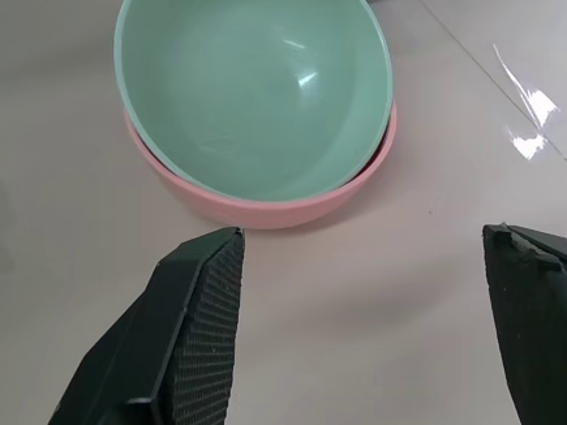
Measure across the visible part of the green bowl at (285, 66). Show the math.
Actual size ≈ 13.3 cm
Edge pixels: (116, 66), (390, 66)
Size in the image = 390 − 116 = 274 px
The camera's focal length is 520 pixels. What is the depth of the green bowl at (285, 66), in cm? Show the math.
Depth = focal length × actual size / size in the image = 520 × 13.3 / 274 = 25.2 cm
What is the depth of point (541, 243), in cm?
8.2
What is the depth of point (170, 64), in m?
0.25
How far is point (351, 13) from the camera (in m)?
0.27
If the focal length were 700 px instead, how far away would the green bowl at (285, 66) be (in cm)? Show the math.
Depth = focal length × actual size / size in the image = 700 × 13.3 / 274 = 34.0 cm
